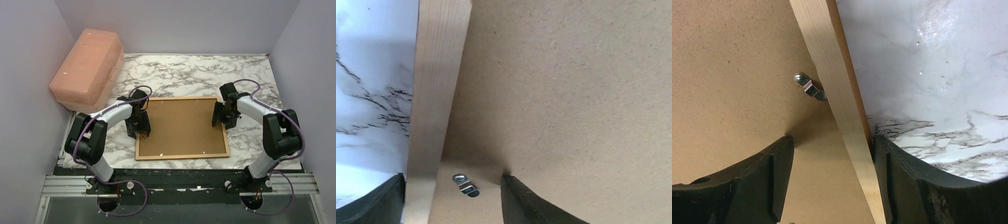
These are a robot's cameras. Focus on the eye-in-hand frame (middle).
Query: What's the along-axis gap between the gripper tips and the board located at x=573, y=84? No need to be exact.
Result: 11 millimetres
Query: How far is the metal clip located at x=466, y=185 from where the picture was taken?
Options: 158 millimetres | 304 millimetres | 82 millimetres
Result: 158 millimetres
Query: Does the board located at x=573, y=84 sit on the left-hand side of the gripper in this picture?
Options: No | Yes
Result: No
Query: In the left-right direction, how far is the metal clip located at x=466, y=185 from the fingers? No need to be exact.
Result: right by 6 millimetres
